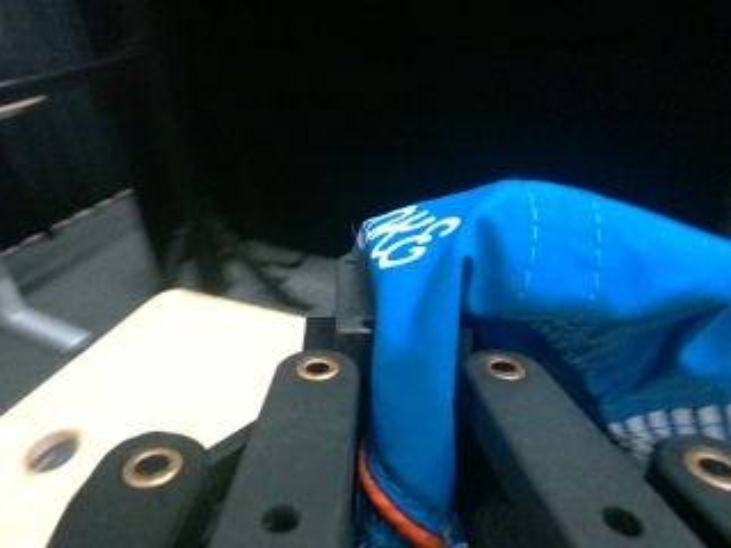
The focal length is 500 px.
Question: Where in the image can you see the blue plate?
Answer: not found

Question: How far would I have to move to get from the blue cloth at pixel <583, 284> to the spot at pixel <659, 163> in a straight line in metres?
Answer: 1.17 meters

